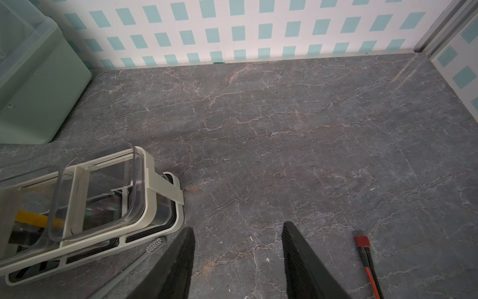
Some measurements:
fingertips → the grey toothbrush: 18.8 centimeters
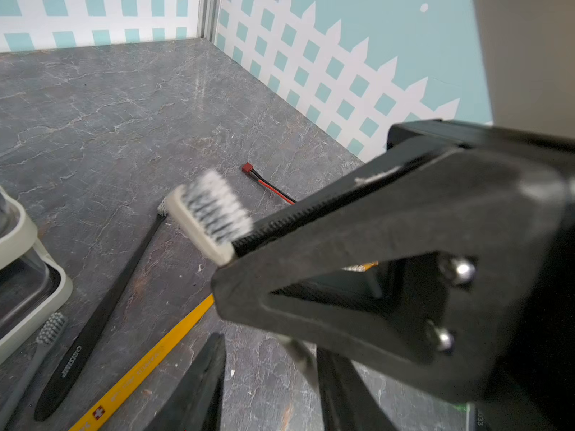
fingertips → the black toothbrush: 17.1 centimeters
